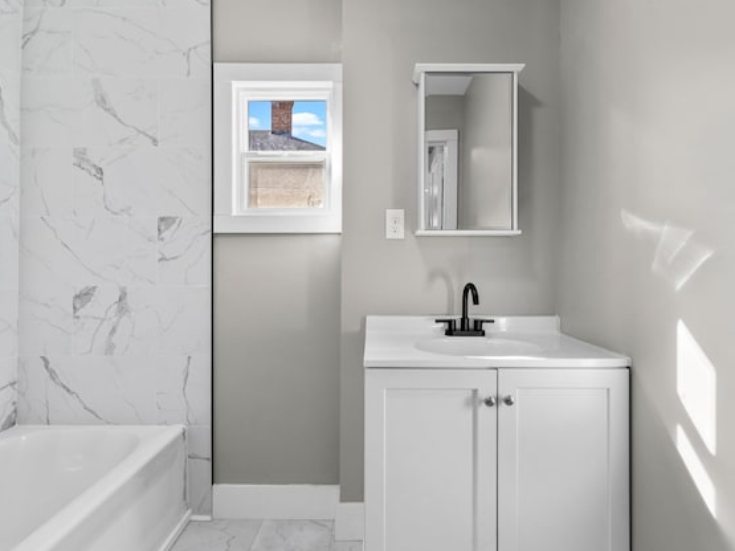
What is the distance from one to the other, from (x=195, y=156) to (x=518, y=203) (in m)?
1.45

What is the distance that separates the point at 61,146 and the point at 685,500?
2683 millimetres

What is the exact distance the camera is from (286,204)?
2.41m

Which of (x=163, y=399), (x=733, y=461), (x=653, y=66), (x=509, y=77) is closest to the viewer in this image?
(x=733, y=461)

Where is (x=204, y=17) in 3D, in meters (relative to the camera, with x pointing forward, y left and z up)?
(2.31, 0.73, 1.16)

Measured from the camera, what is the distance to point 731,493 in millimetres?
1074

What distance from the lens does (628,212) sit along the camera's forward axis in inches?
59.5

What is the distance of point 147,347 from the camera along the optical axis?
2.33m

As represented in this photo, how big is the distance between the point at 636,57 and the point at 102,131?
216cm

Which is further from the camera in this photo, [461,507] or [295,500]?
[295,500]

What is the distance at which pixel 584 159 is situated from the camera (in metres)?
1.83

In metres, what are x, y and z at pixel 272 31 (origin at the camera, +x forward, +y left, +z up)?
(2.32, 0.43, 1.11)

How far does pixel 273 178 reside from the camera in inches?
94.9

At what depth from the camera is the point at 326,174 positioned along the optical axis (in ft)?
7.81

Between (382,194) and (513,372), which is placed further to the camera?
(382,194)

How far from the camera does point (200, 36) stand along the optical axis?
231 centimetres

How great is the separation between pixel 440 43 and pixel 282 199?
38.4 inches

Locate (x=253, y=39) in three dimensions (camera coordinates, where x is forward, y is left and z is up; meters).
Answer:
(2.32, 0.52, 1.07)

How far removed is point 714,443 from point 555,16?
68.0 inches

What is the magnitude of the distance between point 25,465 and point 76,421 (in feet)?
0.95

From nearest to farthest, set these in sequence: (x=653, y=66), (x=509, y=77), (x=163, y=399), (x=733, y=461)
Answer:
(x=733, y=461) → (x=653, y=66) → (x=509, y=77) → (x=163, y=399)

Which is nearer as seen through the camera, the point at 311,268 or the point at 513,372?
the point at 513,372

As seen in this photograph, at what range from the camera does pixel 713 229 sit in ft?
3.73
